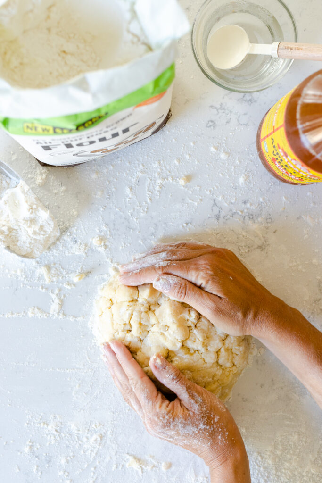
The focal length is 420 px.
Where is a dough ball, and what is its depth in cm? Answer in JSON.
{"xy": [171, 336], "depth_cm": 48.0}
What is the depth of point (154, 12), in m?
0.397
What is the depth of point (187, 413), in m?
0.475
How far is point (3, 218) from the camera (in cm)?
51.8
